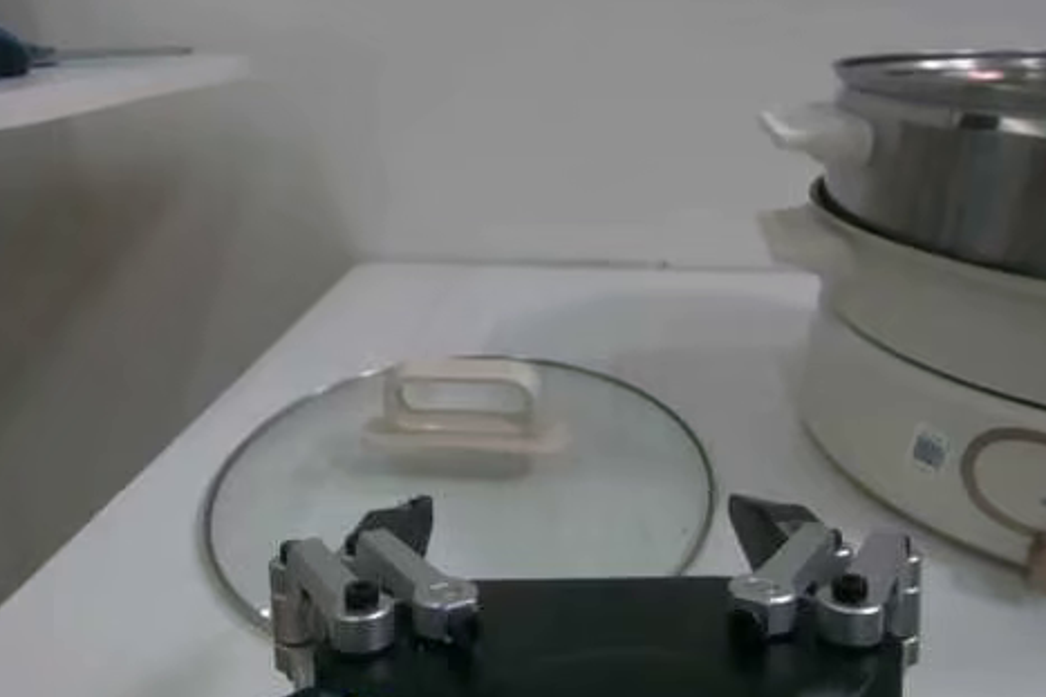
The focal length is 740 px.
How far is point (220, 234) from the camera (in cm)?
77.7
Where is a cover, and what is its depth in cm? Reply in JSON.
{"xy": [460, 467], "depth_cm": 43.1}
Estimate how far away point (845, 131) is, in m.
0.356
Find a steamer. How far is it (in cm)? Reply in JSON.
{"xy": [1031, 254], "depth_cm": 29.5}
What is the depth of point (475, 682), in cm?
13.9
